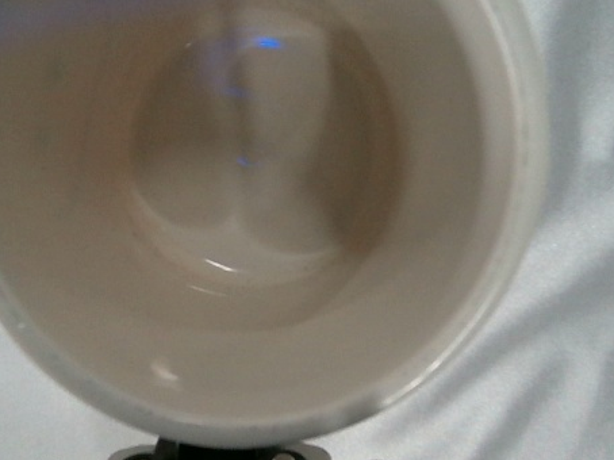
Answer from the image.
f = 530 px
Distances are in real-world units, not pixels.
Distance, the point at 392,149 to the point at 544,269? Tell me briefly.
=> Close to 7.5 centimetres.
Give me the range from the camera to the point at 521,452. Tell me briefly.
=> About 20.4 centimetres.
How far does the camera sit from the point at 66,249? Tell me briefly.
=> I'd say 17.5 centimetres.
